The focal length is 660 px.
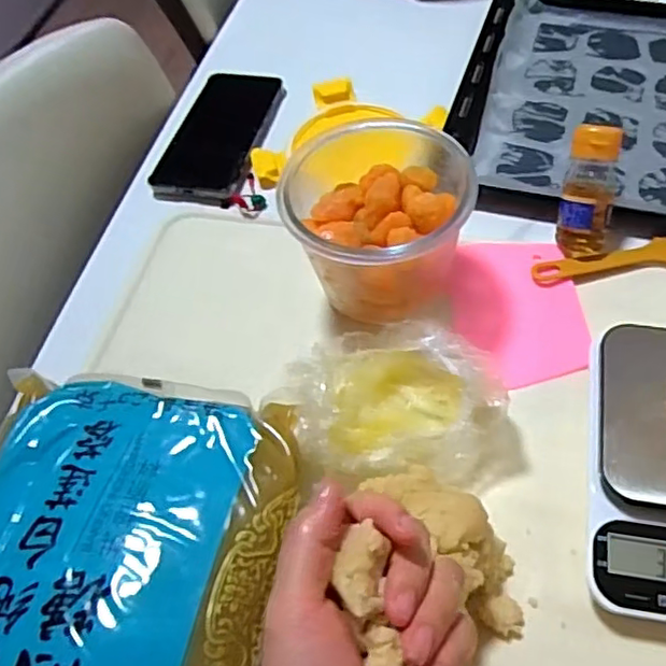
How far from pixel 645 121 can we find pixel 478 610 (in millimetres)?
449

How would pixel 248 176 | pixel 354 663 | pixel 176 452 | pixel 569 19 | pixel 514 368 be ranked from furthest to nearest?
pixel 569 19
pixel 248 176
pixel 514 368
pixel 176 452
pixel 354 663

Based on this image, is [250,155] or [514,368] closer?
[514,368]

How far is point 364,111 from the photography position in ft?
2.022

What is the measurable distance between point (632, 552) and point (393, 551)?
16.4cm

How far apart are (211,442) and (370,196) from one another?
0.183m

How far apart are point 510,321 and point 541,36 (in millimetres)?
351

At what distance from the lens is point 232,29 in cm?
72.1

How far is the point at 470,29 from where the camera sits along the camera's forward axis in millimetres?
693

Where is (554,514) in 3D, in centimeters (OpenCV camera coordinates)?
(13.5, 11.0, 38.7)

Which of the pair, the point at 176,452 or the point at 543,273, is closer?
the point at 176,452

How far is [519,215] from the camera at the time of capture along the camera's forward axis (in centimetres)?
52.8

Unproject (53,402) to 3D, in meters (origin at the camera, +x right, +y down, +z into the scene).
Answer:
(-0.172, 0.043, 0.427)

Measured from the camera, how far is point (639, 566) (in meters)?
0.344

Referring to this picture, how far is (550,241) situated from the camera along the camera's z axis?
1.647 ft

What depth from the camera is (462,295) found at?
1.565ft

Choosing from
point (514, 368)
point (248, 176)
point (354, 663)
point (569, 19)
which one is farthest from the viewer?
point (569, 19)

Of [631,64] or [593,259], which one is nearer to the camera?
[593,259]

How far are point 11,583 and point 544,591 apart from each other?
0.931ft

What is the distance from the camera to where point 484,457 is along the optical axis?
41.3cm

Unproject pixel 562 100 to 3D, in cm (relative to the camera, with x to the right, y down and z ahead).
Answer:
(21.4, -21.7, 59.4)

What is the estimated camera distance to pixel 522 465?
40.9 centimetres

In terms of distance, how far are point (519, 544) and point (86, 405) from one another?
27.9cm
